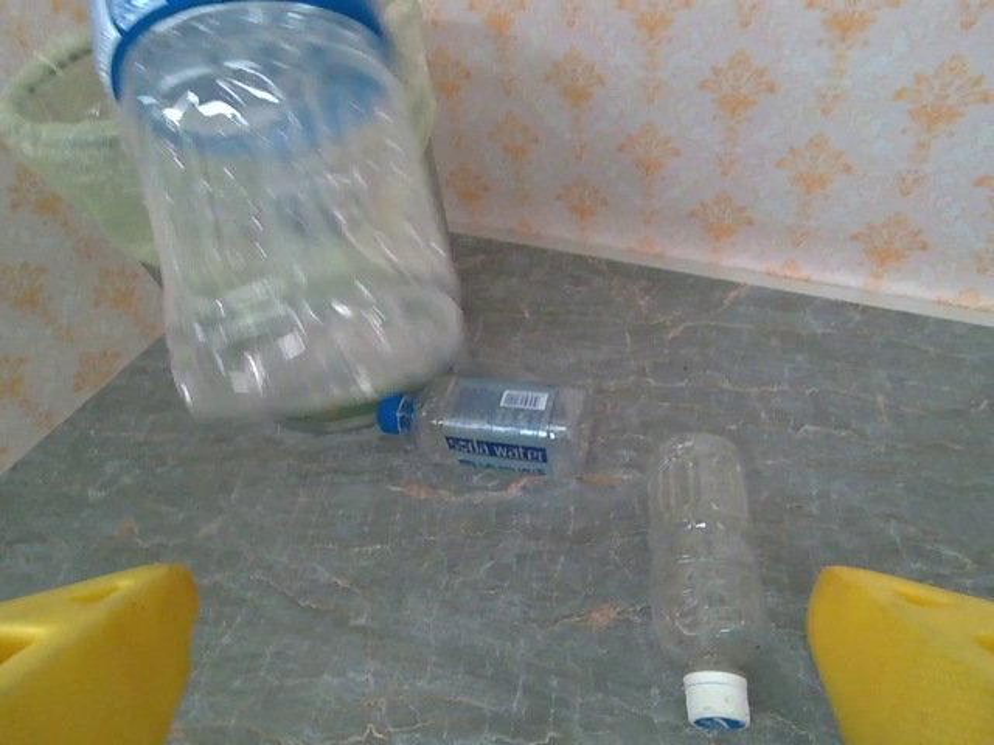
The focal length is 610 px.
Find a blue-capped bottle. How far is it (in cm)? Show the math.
Pixel: (516, 427)
Edge pixels: (479, 465), (489, 381)
Span in the image = √((489 - 479)² + (465 - 381)²) = 85 px
Actual span ≈ 6.3 cm
Distance from the camera = focal length × actual span / span in the image = 610 × 6.3 / 85 = 45.2 cm
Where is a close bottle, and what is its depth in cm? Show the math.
Pixel: (705, 590)
Edge pixels: (651, 593), (758, 574)
Span in the image = √((758 - 651)² + (593 - 574)²) = 109 px
Actual span ≈ 5.9 cm
Distance from the camera = focal length × actual span / span in the image = 610 × 5.9 / 109 = 33.0 cm
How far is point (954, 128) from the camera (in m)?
0.443
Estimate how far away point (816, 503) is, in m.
0.405
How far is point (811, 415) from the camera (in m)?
0.454
